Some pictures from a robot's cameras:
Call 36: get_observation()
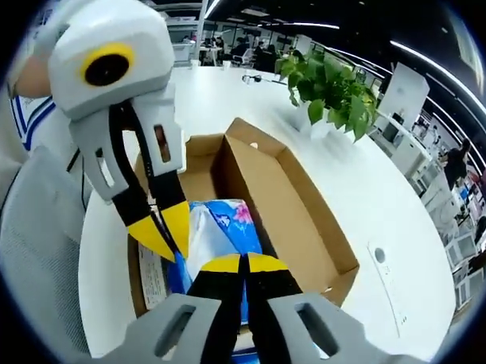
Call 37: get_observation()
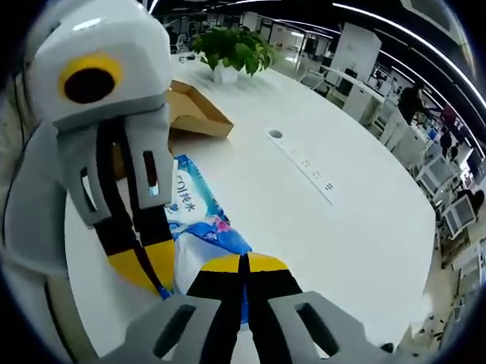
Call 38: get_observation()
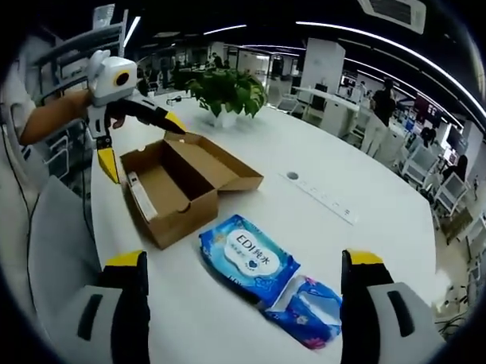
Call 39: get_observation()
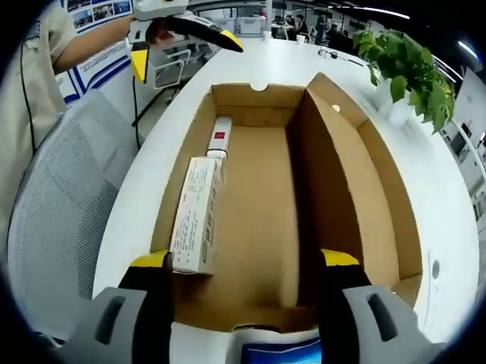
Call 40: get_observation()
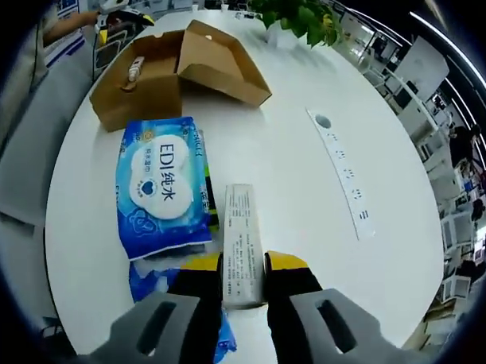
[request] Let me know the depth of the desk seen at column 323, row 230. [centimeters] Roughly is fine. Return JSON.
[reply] {"value_cm": 22}
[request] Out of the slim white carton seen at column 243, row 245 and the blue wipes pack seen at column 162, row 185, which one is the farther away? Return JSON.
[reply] {"value": "blue wipes pack"}
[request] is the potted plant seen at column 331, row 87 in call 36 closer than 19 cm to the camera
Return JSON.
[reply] {"value": false}
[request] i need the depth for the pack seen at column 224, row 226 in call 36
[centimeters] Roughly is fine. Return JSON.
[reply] {"value_cm": 14}
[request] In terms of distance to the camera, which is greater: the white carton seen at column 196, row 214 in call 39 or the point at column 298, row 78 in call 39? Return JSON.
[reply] {"value": "point at column 298, row 78 in call 39"}
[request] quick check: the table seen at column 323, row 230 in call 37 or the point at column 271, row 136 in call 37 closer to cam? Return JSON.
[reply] {"value": "table seen at column 323, row 230 in call 37"}
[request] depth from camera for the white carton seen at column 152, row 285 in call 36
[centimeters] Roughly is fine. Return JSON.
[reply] {"value_cm": 13}
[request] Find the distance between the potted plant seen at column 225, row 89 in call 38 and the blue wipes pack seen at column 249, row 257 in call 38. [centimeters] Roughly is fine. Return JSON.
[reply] {"value_cm": 63}
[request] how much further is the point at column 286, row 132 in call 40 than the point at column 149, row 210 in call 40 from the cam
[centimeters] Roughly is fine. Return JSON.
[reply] {"value_cm": 13}
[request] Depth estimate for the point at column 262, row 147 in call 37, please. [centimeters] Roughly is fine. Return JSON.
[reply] {"value_cm": 42}
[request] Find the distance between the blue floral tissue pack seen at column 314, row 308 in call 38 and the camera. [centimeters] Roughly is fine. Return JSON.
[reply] {"value_cm": 18}
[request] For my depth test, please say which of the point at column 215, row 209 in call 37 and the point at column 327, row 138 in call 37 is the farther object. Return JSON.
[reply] {"value": "point at column 327, row 138 in call 37"}
